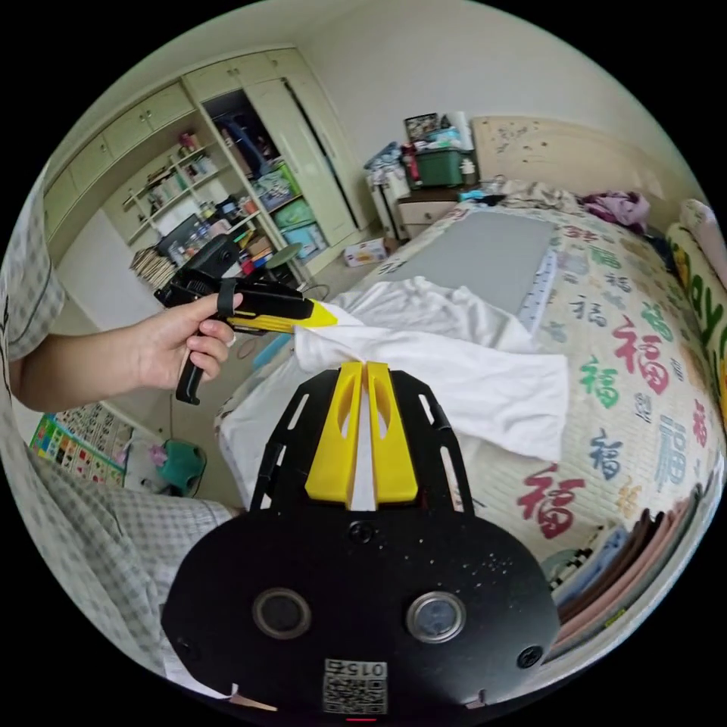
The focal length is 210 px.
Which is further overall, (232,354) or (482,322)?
(232,354)

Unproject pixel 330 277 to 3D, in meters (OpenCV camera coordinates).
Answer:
(-0.357, -0.903, 1.979)

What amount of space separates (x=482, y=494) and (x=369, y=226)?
2717mm

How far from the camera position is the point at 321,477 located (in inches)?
2.48

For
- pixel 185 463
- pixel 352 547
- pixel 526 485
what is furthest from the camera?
pixel 185 463

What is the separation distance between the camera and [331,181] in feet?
5.525

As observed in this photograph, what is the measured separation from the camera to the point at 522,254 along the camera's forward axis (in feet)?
1.855

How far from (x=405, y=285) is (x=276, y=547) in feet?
2.106

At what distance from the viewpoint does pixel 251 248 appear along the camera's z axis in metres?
1.719

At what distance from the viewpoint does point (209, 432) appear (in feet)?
4.489

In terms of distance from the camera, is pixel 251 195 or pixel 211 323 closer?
pixel 211 323

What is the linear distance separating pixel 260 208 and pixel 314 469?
223.7 centimetres

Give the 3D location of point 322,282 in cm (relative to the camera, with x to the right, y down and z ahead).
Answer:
(-43.1, -85.7, 198.0)

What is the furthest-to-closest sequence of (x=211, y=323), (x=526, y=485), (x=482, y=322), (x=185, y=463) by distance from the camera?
(x=185, y=463) → (x=482, y=322) → (x=526, y=485) → (x=211, y=323)

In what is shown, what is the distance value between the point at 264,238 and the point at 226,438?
1979 mm

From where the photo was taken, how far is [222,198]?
1450mm

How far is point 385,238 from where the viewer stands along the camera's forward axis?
174.3 cm

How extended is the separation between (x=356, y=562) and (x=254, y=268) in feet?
8.351

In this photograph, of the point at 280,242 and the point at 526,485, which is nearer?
the point at 526,485

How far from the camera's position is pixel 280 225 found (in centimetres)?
173.8

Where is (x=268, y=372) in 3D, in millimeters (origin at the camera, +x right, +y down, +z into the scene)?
(-300, 11, 613)

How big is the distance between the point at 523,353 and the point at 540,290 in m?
0.251

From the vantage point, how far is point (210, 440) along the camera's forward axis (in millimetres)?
1323
